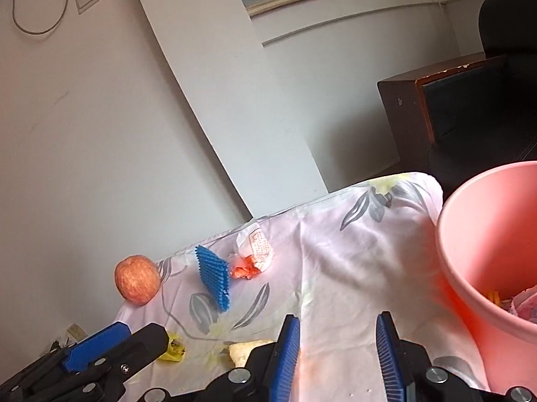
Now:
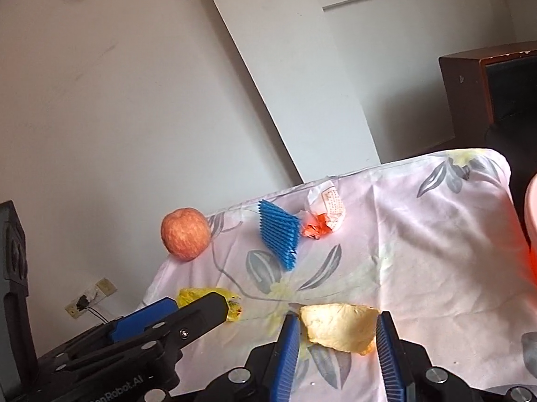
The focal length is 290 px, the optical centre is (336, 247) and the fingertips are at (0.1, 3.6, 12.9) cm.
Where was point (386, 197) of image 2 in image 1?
[311, 233]
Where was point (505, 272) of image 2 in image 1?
[418, 298]
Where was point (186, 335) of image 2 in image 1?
[126, 371]
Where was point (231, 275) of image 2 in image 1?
[176, 317]
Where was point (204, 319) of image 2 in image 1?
[144, 351]
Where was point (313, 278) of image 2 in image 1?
[245, 317]
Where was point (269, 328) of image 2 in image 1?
[207, 365]
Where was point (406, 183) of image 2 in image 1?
[331, 217]
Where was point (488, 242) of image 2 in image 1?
[401, 270]
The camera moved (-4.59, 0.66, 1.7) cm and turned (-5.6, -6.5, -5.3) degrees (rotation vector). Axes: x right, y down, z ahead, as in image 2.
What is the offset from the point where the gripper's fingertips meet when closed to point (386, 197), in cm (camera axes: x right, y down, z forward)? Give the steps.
Same point in image 1: (311, 233)
Lens distortion: small
With the camera's turn undone = (311, 233) rotated by (5.6, 6.5, 5.3) degrees = (347, 204)
Parallax in x = 347 - 386 = -39 px
Pixels from centre = 347 - 336 = 11 px
Depth = (focal length * move right - pixels from centre * move ahead) / parallax = (290 * (-4.59) - 11 * 1.7) / (-39) = (-1331.1 - 18.7) / (-39) = -1349.8 / (-39) = 34.6 cm
Right of the camera ~ 6.1 cm
Down from the camera ~ -6.1 cm
From the fingertips = (right, down, depth) - fingertips = (6.1, -6.1, 34.6) - (0.1, 3.6, 12.9) = (6.0, -9.7, 21.7) cm
Would closing now pinch that exact spot? no
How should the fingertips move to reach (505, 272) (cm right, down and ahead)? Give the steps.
Same point in image 1: (418, 298)
Lens distortion: too large to triangulate
Depth ~ 19.9 cm
Right of the camera ~ 13.3 cm
Down from the camera ~ 2.0 cm
From the fingertips = (right, down, depth) - fingertips = (13.3, 2.0, 19.9) - (0.1, 3.6, 12.9) = (13.2, -1.6, 7.0) cm
Would closing now pinch that exact spot? no
